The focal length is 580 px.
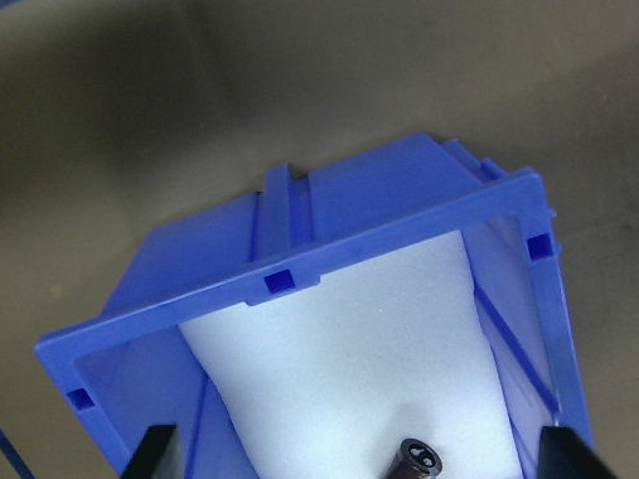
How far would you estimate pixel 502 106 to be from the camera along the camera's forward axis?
0.34 metres

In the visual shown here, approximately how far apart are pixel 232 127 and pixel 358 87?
7.4cm

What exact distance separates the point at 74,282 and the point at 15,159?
82mm

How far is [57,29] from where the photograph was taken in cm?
30.7

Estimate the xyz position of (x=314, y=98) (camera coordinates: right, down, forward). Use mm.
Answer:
(-3, -79, 328)

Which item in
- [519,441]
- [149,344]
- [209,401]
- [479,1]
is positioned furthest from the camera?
[519,441]

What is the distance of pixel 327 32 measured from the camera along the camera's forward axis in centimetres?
31.6

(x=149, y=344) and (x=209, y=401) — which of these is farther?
(x=209, y=401)

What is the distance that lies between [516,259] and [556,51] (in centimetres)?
15.2

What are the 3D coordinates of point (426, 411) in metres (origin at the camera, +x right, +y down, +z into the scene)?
(0.069, 0.111, 0.377)

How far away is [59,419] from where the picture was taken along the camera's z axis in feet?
1.30

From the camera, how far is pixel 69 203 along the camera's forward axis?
0.34m

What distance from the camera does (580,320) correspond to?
39.2 centimetres

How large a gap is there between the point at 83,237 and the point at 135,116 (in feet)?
0.27

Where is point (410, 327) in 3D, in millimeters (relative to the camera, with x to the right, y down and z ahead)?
(54, 53, 351)

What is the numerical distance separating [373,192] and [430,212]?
0.06m

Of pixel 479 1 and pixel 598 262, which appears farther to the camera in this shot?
pixel 598 262

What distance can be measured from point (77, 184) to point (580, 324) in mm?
332

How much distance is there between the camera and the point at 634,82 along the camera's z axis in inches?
13.20

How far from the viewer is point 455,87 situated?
0.33 meters

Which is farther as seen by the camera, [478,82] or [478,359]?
[478,359]

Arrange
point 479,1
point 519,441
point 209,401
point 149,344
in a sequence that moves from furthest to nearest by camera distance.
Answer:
point 519,441
point 209,401
point 479,1
point 149,344

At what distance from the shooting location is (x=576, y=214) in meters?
0.36
